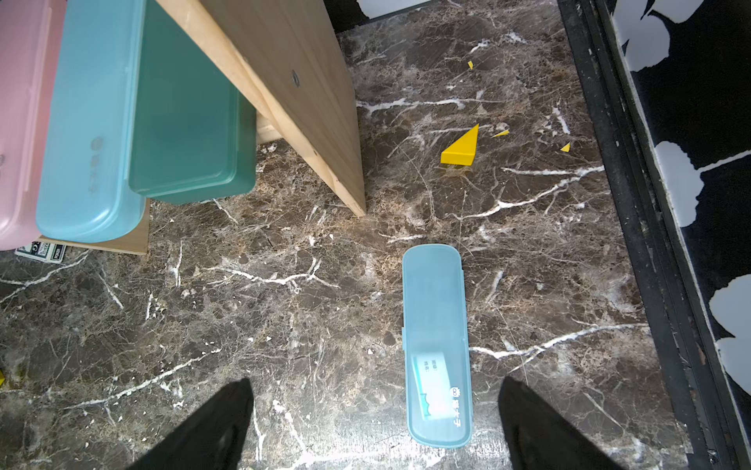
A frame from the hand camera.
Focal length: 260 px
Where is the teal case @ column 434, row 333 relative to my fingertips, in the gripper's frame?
Right 7.3 centimeters, down 14.4 centimeters and forward 17.4 centimeters.

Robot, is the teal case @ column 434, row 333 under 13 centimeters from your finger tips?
No.

